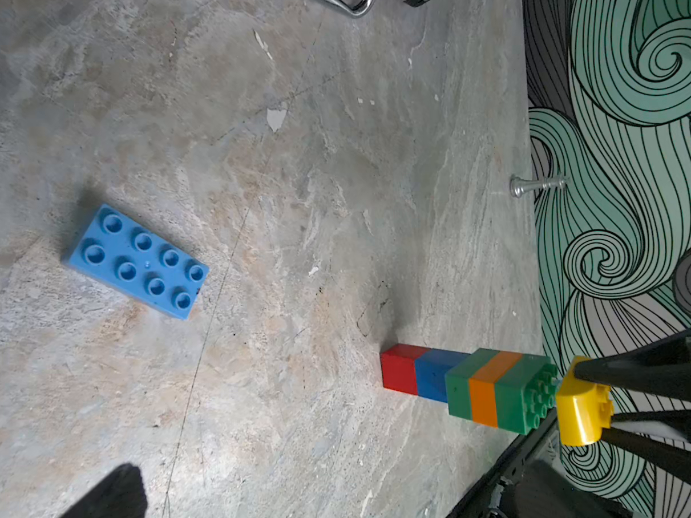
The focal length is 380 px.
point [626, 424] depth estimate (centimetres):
26.3
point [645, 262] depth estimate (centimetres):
66.1
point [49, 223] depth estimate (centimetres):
18.4
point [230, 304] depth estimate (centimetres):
25.5
